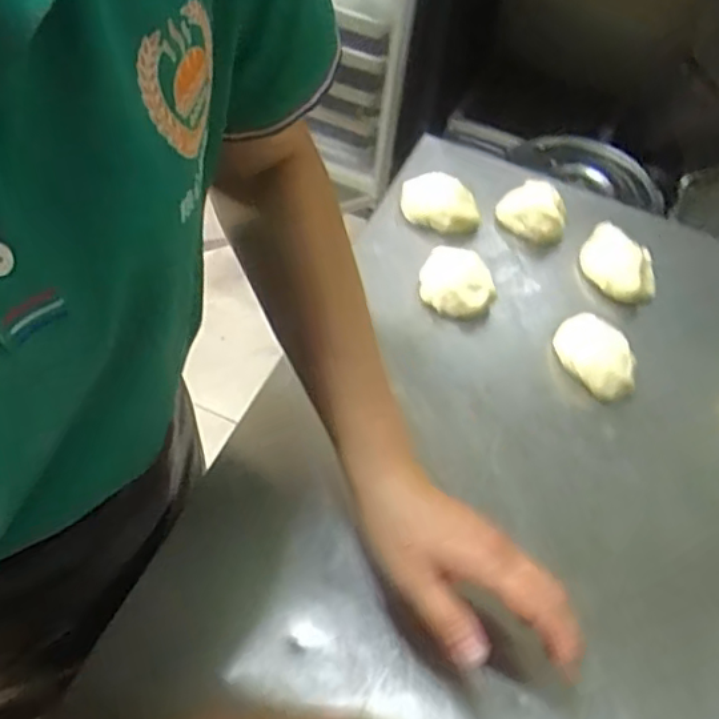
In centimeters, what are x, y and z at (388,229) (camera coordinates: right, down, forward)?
(2.7, -12.4, 71.2)

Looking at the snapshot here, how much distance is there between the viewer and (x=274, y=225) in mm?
462

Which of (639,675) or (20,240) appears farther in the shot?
(639,675)

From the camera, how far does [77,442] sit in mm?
302

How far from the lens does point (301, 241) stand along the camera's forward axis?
0.459m

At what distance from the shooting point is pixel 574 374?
2.064 feet

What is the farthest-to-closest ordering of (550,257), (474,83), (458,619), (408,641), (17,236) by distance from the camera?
(474,83), (550,257), (408,641), (458,619), (17,236)

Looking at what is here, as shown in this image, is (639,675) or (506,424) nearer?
(639,675)

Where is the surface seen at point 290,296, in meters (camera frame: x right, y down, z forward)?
(-0.043, -0.040, 0.467)

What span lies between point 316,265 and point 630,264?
358 millimetres

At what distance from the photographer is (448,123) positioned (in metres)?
1.709

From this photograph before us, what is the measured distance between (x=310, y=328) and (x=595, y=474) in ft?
0.905

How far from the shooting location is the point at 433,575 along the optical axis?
0.416 m

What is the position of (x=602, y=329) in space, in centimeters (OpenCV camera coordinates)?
(20.3, -2.5, 62.4)

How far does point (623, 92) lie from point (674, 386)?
4.565ft

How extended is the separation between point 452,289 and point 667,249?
25.9 centimetres

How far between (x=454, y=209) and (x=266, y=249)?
29.4 centimetres

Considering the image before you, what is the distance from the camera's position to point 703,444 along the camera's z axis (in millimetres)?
604

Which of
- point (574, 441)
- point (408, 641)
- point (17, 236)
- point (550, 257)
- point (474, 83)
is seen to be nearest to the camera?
point (17, 236)

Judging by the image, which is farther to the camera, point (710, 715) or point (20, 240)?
point (710, 715)

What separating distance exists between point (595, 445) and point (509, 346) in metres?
0.113

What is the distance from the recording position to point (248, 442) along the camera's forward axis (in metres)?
0.718

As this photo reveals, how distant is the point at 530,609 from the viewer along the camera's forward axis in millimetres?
411
